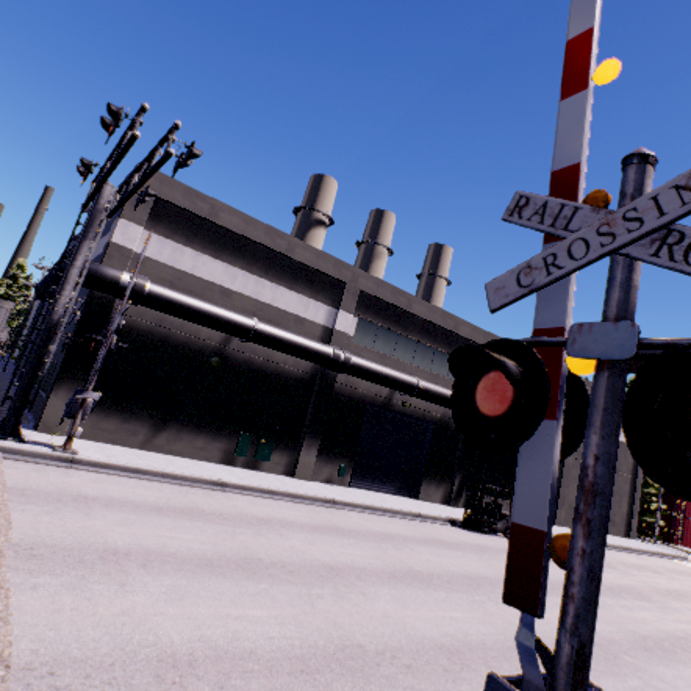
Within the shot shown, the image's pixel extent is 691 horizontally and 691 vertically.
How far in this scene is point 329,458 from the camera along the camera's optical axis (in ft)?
84.4

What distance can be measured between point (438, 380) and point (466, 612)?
18871 mm

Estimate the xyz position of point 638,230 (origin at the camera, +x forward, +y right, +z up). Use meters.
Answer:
(2.93, 1.75, 0.69)

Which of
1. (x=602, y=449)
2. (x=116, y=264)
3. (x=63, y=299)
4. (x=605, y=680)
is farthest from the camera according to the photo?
(x=116, y=264)

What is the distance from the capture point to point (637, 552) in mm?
35103

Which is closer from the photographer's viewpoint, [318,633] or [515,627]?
[318,633]

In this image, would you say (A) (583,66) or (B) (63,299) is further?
(B) (63,299)

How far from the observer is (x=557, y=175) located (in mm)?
3692

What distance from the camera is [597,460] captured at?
287 centimetres

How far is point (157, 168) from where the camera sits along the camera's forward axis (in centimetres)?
1176

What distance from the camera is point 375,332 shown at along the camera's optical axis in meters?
27.4

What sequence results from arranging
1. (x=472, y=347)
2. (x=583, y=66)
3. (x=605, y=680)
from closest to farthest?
1. (x=472, y=347)
2. (x=583, y=66)
3. (x=605, y=680)

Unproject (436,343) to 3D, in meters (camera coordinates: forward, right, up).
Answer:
(29.88, 5.47, 0.26)

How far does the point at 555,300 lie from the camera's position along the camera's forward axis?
134 inches

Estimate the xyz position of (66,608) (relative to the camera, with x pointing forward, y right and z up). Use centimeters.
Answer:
(708, -376, -351)

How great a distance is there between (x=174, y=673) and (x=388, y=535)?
12709mm

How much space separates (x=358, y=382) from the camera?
87.5 ft

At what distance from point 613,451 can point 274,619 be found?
7.35m

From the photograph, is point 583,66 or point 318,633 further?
point 318,633

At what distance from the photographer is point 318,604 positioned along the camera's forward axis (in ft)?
32.1

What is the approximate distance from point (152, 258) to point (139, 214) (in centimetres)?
181

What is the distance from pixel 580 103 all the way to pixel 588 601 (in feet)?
11.1

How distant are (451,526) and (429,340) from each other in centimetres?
1018
